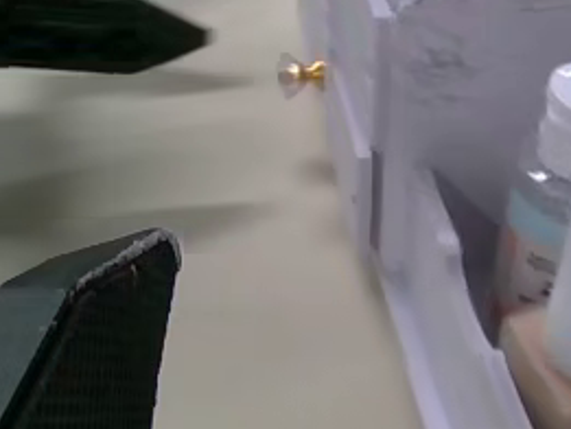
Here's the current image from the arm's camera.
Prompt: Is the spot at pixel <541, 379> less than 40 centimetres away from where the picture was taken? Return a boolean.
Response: true

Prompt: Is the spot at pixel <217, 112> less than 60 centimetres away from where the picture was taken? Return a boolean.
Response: true

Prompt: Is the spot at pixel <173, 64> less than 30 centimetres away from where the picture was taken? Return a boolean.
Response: false

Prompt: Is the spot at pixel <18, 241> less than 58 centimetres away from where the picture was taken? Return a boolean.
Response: true

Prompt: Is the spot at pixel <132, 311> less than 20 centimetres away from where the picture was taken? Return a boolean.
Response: true

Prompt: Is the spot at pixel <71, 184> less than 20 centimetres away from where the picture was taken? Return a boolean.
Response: false

